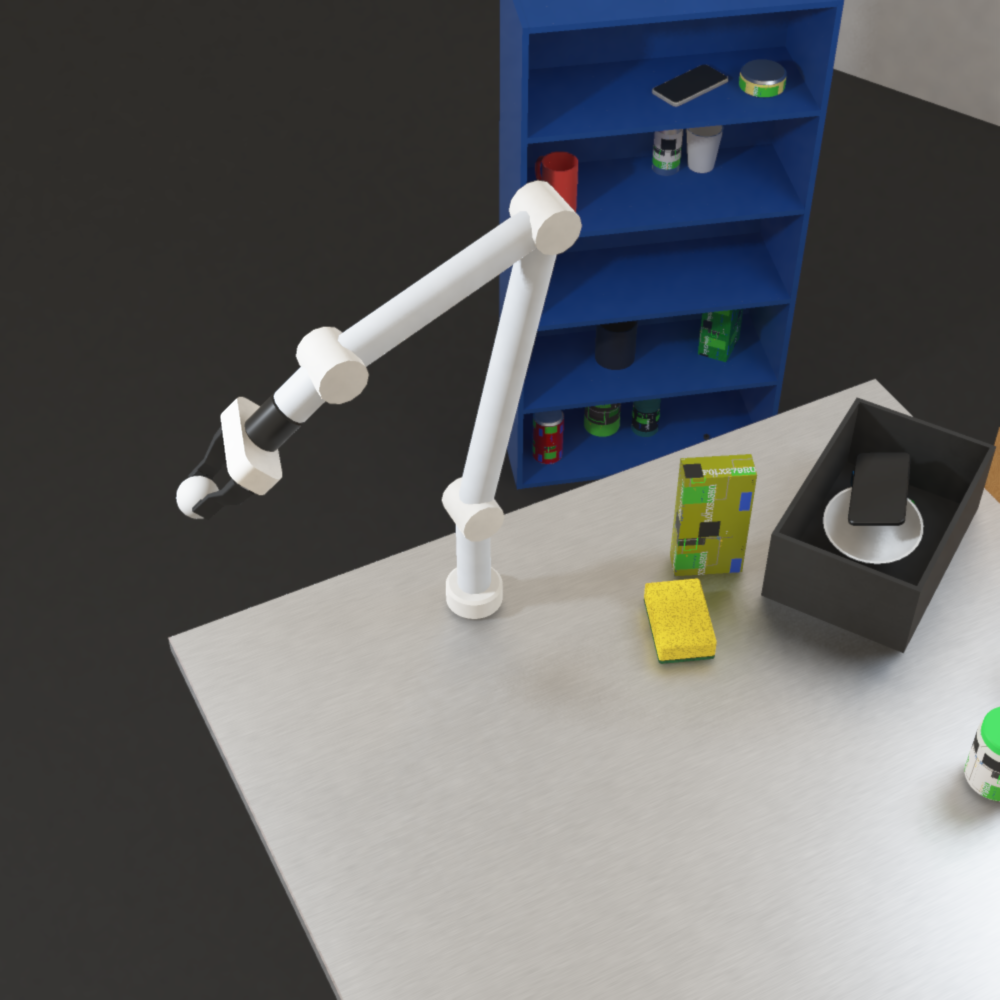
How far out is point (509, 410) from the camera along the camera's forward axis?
6.506ft

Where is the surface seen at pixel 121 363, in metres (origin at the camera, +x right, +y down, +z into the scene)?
(-0.887, -0.320, 3.929)

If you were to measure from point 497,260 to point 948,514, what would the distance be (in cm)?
86.7

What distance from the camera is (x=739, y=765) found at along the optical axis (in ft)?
6.700

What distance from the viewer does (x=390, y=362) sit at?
3.932 meters

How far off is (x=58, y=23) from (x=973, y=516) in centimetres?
362.8

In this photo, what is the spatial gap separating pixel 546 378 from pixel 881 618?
1510mm

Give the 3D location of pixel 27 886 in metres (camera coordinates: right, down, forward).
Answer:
(-0.832, 0.681, 2.952)

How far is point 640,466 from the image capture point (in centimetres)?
240.5

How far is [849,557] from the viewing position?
86.86 inches

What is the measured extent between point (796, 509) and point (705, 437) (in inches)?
60.50

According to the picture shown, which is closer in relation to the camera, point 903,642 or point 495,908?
point 495,908

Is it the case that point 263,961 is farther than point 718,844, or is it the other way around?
point 263,961

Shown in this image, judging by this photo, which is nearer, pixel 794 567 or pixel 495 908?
pixel 495 908

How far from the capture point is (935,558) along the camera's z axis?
211.9cm

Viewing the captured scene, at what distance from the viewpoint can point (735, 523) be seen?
7.191 ft

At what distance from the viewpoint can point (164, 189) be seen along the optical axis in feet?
14.487
